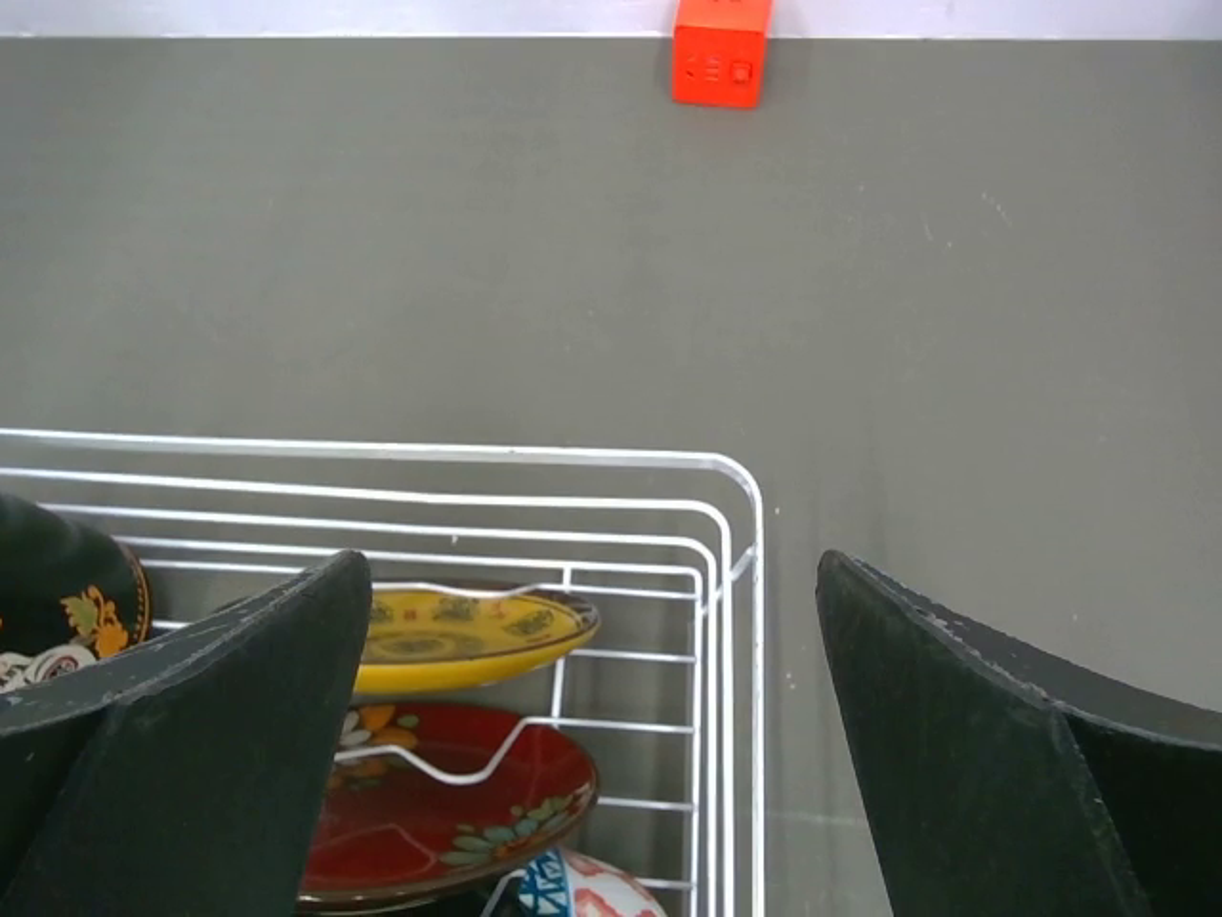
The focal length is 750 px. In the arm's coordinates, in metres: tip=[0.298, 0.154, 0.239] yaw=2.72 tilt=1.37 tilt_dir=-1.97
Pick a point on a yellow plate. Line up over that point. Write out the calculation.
Yellow plate: at (434, 640)
Spot straight below the gripper: (633, 738)
Gap right in the picture ≈ -0.070 m
Gap up in the picture ≈ 0.021 m
Picture right, in the arm's axes = (cos(yaw), sin(yaw)) = (cos(2.72), sin(2.72)) = (-0.912, 0.409)
Picture up, in the arm's axes = (-sin(yaw), cos(yaw)) = (-0.409, -0.912)
Move = gap right * picture right + gap up * picture up = -0.070 * (-0.912, 0.409) + 0.021 * (-0.409, -0.912) = (0.055, -0.048) m
New position = tip + move = (0.298, 0.154) + (0.055, -0.048) = (0.353, 0.106) m
Length of the move = sqrt(0.055^2 + (-0.048)^2) = 0.073 m
Lined up before the move (within 0.02 m)? 0.073 >= 0.02, so no
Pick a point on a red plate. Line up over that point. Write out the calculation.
Red plate: at (401, 839)
Spot straight below the gripper: (633, 738)
Gap right in the picture ≈ -0.068 m
Gap up in the picture ≈ -0.046 m
Picture right, in the arm's axes = (cos(yaw), sin(yaw)) = (cos(2.72), sin(2.72)) = (-0.912, 0.409)
Picture up, in the arm's axes = (-sin(yaw), cos(yaw)) = (-0.409, -0.912)
Move = gap right * picture right + gap up * picture up = -0.068 * (-0.912, 0.409) + (-0.046) * (-0.409, -0.912) = (0.081, 0.014) m
New position = tip + move = (0.298, 0.154) + (0.081, 0.014) = (0.379, 0.168) m
Length of the move = sqrt(0.081^2 + 0.014^2) = 0.082 m
Lined up before the move (within 0.02 m)? 0.082 >= 0.02, so no
